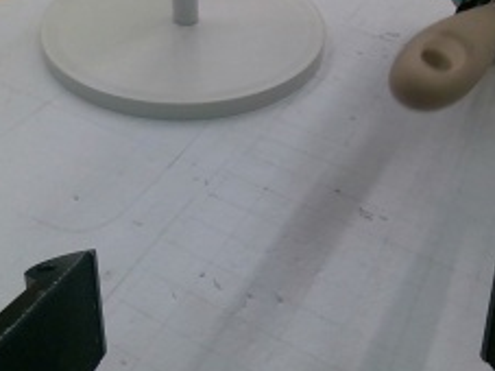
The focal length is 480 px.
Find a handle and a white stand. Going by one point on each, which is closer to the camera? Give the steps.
Handle: at (443, 62), depth ≈ 15.9 cm
White stand: at (184, 57), depth ≈ 32.3 cm
Comparison: 15.9 < 32.3
Closer: handle
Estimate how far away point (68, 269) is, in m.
0.087
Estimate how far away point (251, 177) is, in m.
0.273
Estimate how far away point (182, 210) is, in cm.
25.5
